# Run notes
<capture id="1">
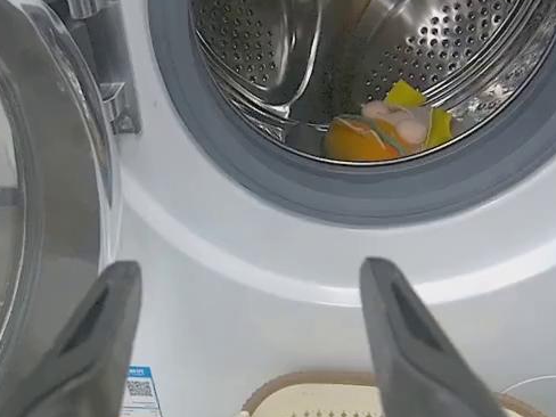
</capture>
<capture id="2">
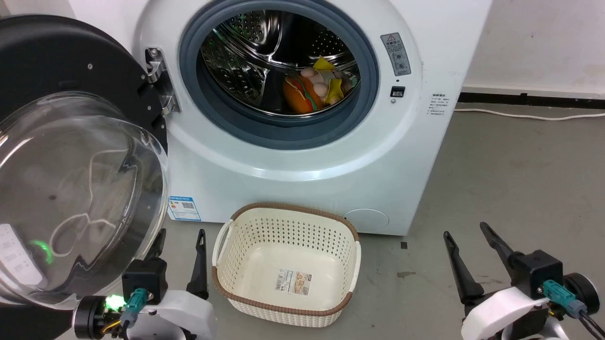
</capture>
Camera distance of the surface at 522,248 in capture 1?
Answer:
approx. 49 cm
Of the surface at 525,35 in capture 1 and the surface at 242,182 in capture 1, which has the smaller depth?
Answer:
the surface at 242,182 in capture 1
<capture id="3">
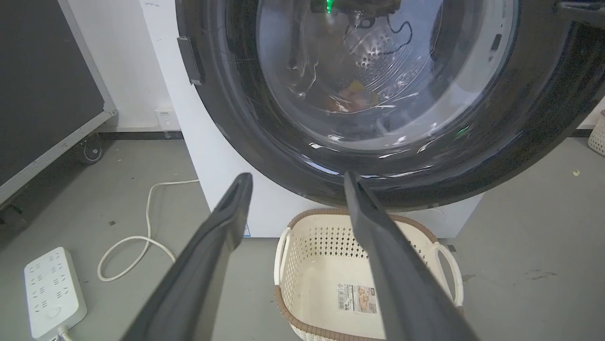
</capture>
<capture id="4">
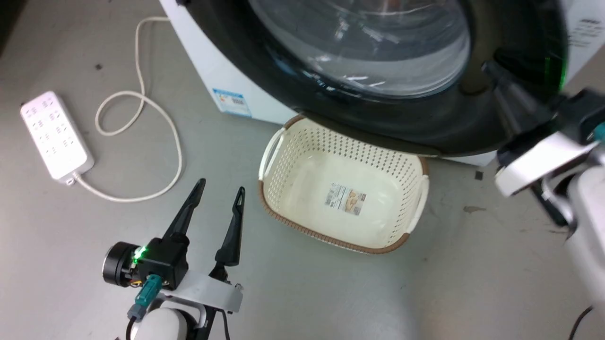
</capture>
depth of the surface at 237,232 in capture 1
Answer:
approx. 50 cm
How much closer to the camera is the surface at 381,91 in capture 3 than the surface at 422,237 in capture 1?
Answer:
10 cm
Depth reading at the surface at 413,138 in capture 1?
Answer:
approx. 66 cm
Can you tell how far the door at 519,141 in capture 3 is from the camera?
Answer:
approx. 32 cm
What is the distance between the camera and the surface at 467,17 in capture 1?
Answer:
approx. 74 cm
